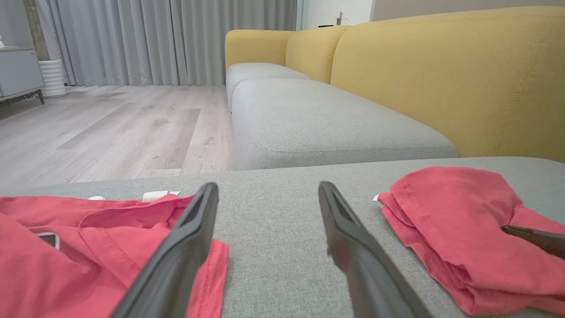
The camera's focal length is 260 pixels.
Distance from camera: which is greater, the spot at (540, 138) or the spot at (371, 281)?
The spot at (540, 138)
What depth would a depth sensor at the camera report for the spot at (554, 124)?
640 millimeters
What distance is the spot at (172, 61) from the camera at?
3218 millimeters
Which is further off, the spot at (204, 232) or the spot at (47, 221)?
The spot at (47, 221)
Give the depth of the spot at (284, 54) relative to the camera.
2633 millimeters
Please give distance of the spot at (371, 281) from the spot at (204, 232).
49 millimeters
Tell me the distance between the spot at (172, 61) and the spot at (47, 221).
3497 millimeters
